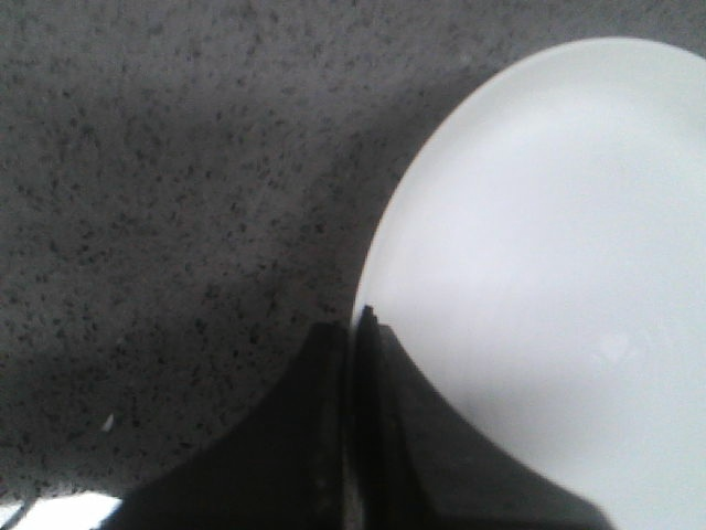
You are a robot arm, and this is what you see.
Of the two, point 100,17 and point 463,30, which one is farther back?
=> point 463,30
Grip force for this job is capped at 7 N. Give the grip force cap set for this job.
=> 7 N
For this image, determine the depth of the plate at 552,244. (Unit: cm) A rough figure will do. Don't use digits.
=> eighteen centimetres
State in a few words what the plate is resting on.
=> a dark speckled surface
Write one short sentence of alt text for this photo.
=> A dark gripper reaches the edge of a white plate on a speckled dark surface.
How far would I have to move to get from point 11,135 to the plate at 552,244 in a straight line, in cm? A rough figure will do. Don't use digits.
=> seventeen centimetres
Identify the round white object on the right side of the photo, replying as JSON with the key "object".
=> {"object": "plate"}
